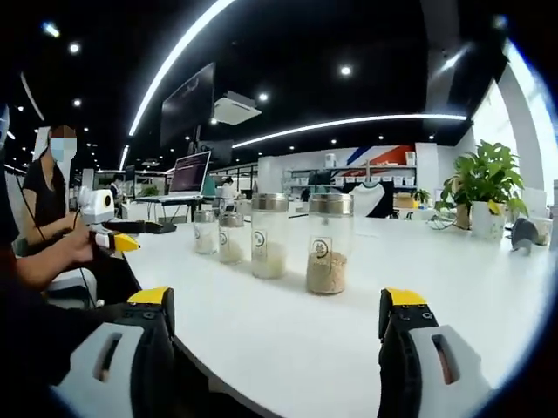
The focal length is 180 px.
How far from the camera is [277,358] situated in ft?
0.333

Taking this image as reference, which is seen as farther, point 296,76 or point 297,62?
point 296,76

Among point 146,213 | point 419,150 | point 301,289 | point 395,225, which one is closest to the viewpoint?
point 301,289

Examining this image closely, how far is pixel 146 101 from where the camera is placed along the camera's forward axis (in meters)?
2.168

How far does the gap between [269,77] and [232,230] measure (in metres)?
3.305

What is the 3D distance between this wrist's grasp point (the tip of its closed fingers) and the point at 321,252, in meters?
0.079

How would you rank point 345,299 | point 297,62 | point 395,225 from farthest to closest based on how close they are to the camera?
point 297,62
point 395,225
point 345,299

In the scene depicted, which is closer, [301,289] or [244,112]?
[301,289]

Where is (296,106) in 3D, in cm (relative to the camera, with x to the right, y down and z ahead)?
(41.9, -227.6, 364.4)

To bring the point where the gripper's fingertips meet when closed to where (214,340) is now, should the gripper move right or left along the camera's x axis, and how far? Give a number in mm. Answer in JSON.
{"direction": "left", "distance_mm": 62}

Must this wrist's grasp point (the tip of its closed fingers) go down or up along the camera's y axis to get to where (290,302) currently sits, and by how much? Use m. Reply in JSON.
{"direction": "down", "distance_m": 0.050}

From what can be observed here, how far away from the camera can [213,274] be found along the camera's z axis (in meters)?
0.255

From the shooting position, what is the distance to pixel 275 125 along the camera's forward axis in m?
4.598

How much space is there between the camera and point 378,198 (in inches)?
43.74

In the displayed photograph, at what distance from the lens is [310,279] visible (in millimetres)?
210

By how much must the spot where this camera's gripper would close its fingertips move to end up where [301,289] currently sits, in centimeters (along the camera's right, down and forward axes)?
(1.9, 4.8, 9.1)

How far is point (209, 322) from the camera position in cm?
14.0

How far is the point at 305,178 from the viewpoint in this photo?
566.5cm

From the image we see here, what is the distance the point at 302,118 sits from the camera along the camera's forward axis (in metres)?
4.163

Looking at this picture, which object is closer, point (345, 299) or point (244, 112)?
point (345, 299)

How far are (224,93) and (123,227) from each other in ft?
10.343

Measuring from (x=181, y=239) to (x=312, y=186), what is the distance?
3.848 meters

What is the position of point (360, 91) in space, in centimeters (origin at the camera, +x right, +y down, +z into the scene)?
(160.4, -225.2, 275.5)

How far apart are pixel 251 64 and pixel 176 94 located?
209.8cm

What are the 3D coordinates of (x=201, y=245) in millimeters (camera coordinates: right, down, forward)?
(-151, 73, 343)

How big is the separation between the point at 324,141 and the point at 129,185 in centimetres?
573.7

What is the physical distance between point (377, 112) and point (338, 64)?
188.7cm
